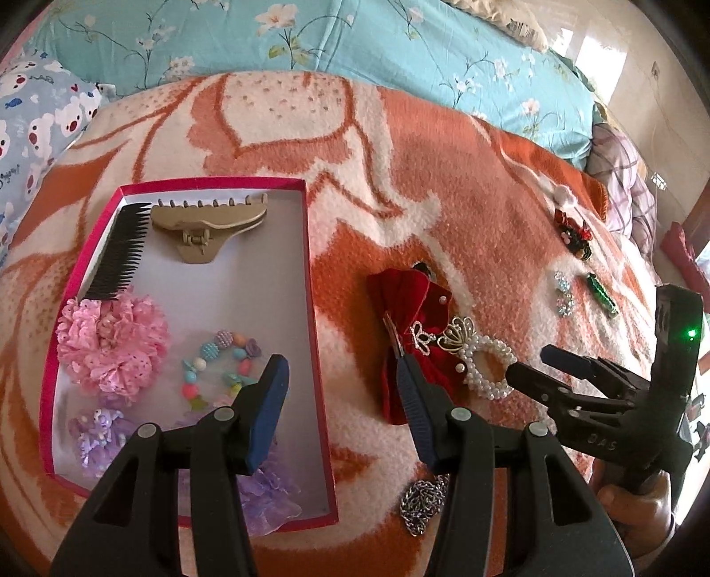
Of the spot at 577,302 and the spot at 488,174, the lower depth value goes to the spot at 577,302.
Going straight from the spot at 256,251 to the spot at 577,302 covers 15.4 inches.
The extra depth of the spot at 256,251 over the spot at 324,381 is 1.6 inches.
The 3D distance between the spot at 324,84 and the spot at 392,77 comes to 5.3 inches.
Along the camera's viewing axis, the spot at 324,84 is 13.0 inches out.
